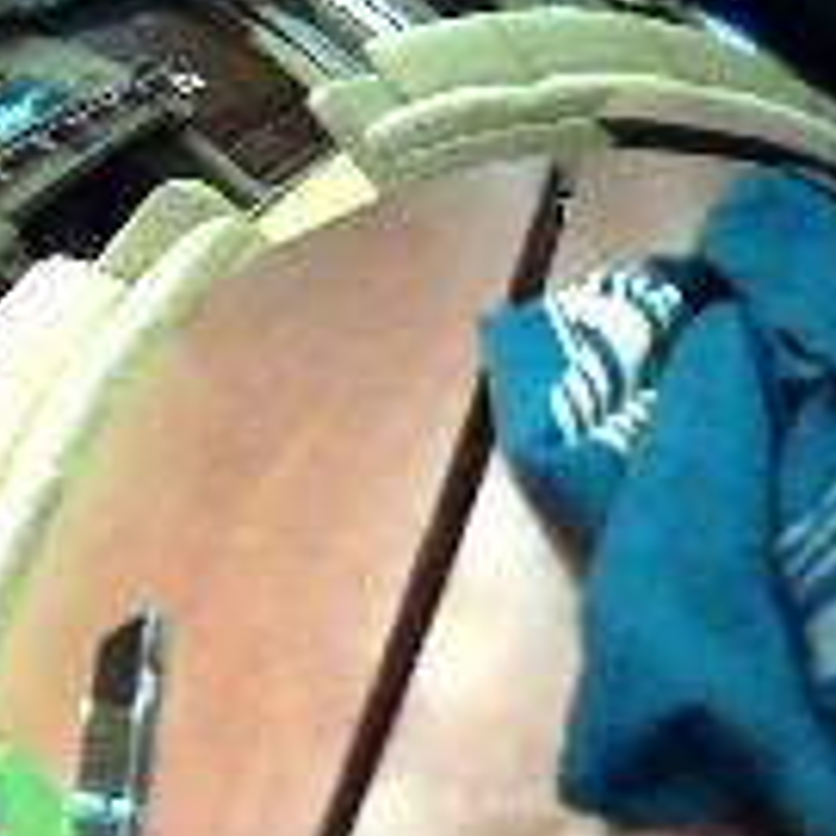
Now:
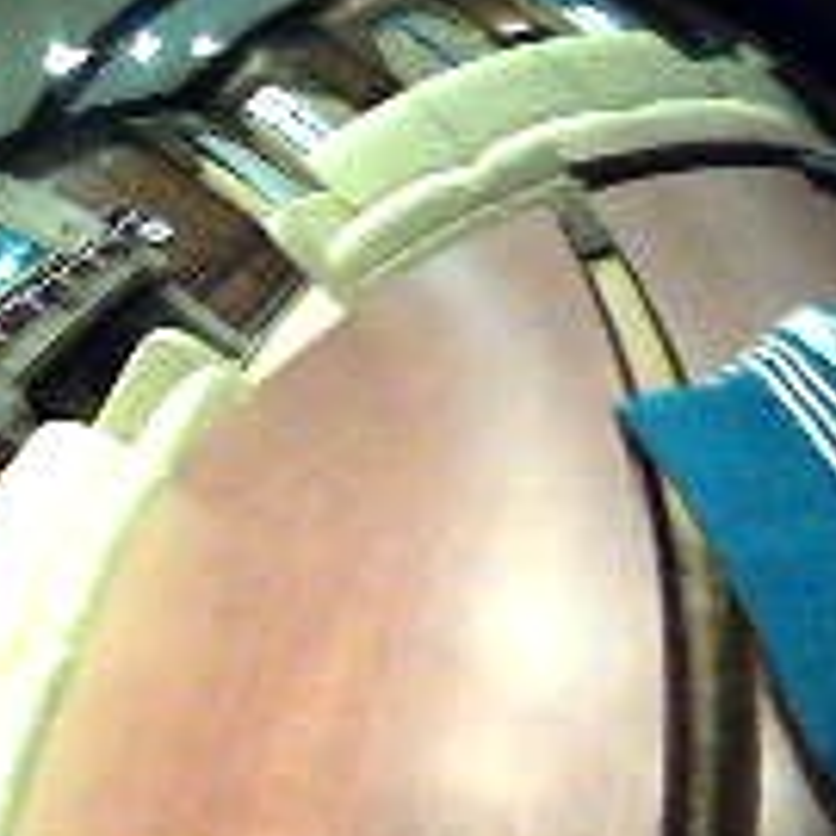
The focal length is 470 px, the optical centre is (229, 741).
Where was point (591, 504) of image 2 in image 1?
[447, 369]
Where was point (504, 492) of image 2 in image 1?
[407, 360]
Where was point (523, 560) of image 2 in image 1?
[405, 395]
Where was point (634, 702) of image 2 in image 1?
[438, 456]
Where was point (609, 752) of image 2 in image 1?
[422, 477]
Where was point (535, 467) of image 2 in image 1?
[427, 348]
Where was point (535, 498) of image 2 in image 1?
[422, 364]
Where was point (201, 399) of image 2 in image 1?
[206, 250]
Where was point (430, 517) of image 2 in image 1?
[365, 370]
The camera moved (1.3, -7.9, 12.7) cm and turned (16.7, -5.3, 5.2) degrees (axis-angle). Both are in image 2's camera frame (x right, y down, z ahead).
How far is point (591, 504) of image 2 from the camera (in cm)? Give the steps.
Same point in image 1: (447, 369)
Lens distortion: too large to triangulate
Depth by eye ≈ 10.7 cm
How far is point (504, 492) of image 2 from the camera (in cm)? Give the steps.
Same point in image 1: (407, 360)
Lens distortion: too large to triangulate
Depth by eye ≈ 13.9 cm
